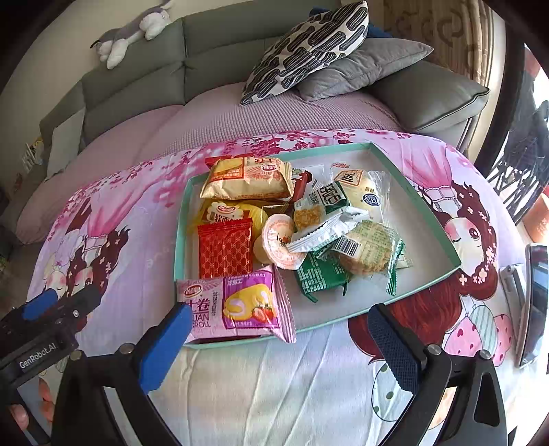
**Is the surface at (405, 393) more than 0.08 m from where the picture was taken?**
yes

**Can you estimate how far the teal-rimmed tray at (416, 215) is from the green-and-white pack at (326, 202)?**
roughly 0.144 m

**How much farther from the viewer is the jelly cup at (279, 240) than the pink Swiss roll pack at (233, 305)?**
roughly 0.029 m

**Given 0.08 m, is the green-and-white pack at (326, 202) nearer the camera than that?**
no

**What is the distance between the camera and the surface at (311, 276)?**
roughly 0.180 m

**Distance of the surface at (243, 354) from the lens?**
roughly 0.173 m

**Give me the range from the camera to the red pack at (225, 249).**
roughly 0.200 m

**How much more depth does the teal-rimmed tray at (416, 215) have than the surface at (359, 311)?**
roughly 0.043 m

